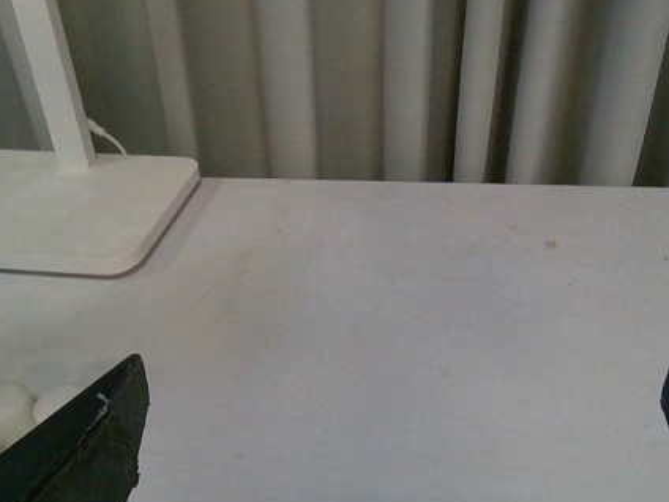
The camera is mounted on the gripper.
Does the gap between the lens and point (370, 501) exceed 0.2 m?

Yes.

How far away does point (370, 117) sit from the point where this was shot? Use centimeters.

I'd estimate 57 cm.

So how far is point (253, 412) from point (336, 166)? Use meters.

Approximately 0.32 m.

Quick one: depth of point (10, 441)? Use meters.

Somewhere near 0.29 m.

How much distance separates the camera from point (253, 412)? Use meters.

0.33 m, roughly.

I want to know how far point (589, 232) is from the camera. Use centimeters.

Roughly 47 cm.

